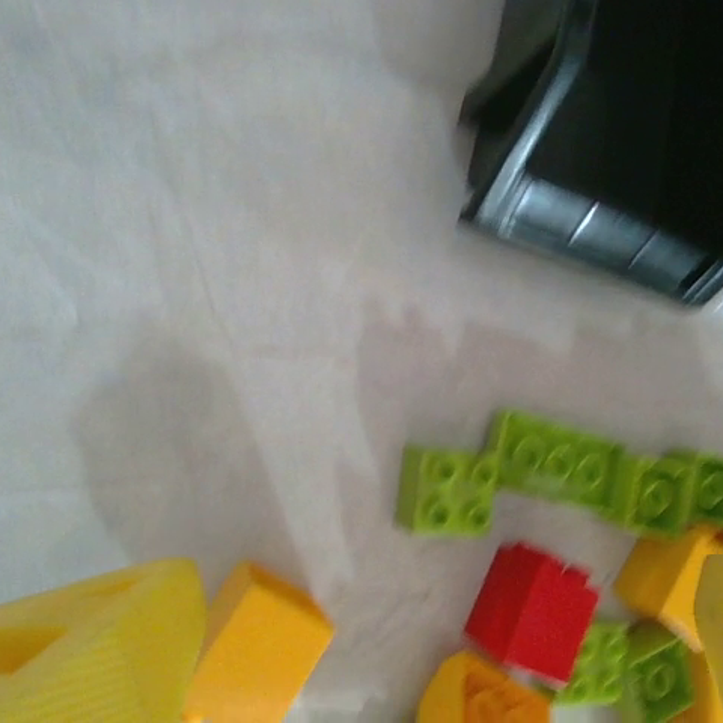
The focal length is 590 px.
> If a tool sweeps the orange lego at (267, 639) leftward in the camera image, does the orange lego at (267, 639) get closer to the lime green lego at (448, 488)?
no
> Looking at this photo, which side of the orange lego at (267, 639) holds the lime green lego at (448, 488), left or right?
right
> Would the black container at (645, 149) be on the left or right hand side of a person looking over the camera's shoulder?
right
